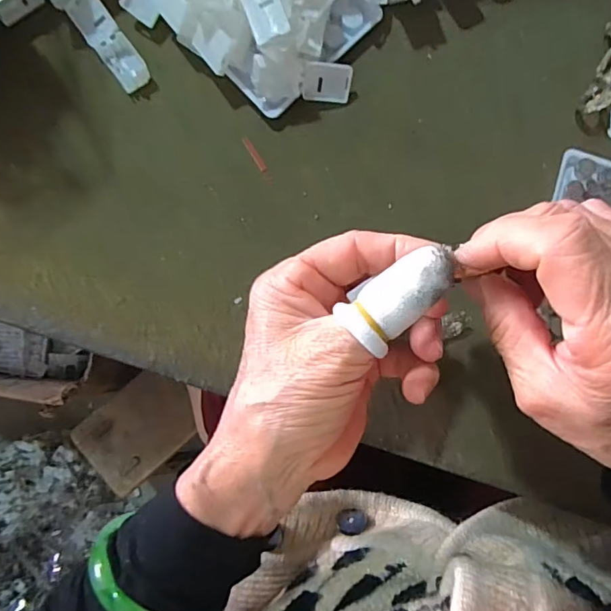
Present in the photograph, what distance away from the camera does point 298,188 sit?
0.968 feet

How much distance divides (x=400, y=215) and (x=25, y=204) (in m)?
0.21

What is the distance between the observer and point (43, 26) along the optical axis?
1.007 ft

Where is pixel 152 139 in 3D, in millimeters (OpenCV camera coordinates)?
(-88, -95, 301)

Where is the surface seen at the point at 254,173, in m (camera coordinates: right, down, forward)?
(-0.029, -0.076, 0.296)

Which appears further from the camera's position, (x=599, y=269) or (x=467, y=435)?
(x=467, y=435)

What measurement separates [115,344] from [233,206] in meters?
0.10

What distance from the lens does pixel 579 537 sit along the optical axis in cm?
33.1

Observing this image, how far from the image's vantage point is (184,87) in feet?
1.00

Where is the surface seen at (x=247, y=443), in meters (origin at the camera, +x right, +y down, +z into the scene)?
(-0.023, 0.056, 0.189)

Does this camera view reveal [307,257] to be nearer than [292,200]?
Yes

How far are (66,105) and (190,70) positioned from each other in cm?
7.5

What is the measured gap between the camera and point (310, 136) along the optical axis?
29.8 cm

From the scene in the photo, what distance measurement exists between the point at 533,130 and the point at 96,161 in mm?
264

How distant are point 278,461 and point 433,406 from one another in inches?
4.86

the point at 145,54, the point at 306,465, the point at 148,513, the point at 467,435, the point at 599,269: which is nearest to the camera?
the point at 599,269

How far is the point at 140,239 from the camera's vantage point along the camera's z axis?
29.0cm

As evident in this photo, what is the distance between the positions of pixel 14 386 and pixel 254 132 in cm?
59.7

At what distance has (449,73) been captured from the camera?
30.7 centimetres

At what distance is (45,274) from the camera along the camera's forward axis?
0.949ft

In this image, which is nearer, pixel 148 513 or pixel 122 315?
pixel 148 513

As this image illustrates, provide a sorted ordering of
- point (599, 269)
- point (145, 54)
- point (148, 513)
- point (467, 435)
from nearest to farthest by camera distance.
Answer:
point (599, 269) < point (148, 513) < point (467, 435) < point (145, 54)

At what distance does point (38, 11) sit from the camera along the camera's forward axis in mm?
308
